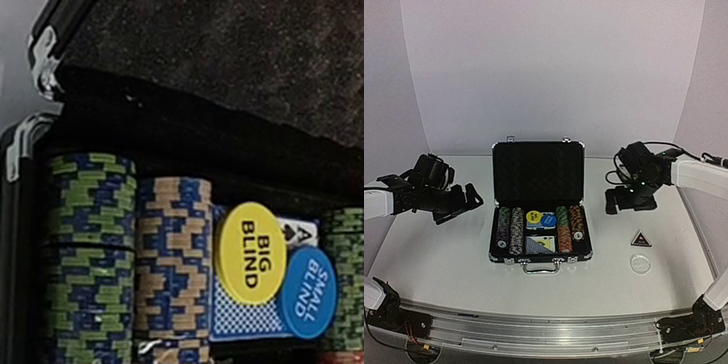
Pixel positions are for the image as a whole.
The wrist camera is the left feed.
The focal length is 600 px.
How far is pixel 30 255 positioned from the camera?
0.218 meters

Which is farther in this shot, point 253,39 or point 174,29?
point 253,39

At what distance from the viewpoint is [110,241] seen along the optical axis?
0.222m

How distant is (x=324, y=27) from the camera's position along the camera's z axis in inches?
10.59

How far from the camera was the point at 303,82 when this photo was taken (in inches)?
11.65

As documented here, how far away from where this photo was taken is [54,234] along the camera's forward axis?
21.8cm

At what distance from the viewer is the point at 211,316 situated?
0.843 feet

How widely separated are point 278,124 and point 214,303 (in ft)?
0.323

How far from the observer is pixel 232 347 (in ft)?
0.987

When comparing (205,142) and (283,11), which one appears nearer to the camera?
(283,11)

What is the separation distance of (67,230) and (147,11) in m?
0.089

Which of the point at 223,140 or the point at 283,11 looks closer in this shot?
the point at 283,11

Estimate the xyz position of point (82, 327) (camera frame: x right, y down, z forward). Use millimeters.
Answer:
(-35, 53, 212)

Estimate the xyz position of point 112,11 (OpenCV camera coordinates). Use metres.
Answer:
(-0.024, -0.064, 0.219)

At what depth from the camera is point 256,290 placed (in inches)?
11.62

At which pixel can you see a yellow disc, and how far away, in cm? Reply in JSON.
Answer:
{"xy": [248, 251], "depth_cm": 29.4}

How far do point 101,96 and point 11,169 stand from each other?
0.046 metres

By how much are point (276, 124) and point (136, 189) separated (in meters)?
0.098
